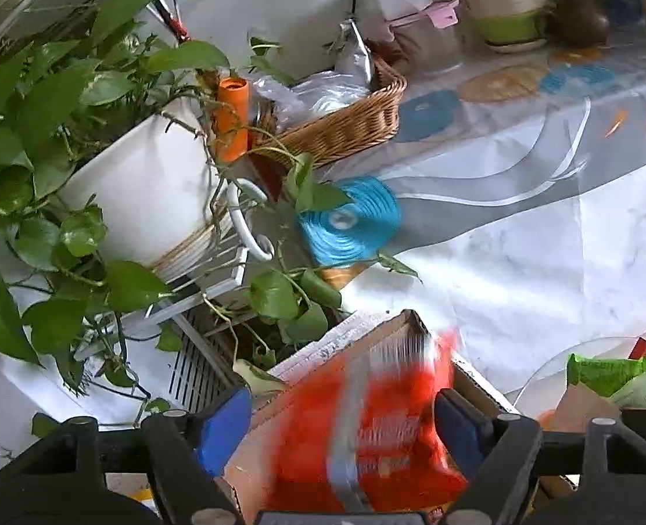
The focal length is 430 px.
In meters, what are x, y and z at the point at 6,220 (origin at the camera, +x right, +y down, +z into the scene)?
(-0.260, -0.039, 0.283)

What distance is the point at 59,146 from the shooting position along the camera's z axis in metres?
0.308

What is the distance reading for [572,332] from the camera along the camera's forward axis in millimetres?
539

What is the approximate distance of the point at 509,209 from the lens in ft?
1.434

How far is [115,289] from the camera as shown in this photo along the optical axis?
33.8cm

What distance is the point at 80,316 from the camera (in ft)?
1.087

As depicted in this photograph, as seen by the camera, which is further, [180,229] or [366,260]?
[366,260]

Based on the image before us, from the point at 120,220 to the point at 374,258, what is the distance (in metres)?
0.266

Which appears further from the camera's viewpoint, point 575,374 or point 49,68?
point 575,374

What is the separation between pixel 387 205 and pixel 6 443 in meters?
0.594

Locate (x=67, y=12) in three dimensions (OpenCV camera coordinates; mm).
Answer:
(-344, -342, 434)

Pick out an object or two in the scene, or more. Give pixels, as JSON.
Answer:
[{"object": "glass side table", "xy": [545, 373]}]

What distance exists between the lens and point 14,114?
267mm

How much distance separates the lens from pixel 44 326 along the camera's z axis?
1.026 feet

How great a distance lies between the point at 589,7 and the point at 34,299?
843mm

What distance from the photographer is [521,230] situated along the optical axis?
0.453 m

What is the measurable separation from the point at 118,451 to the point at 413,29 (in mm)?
626

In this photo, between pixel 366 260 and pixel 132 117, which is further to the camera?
pixel 366 260
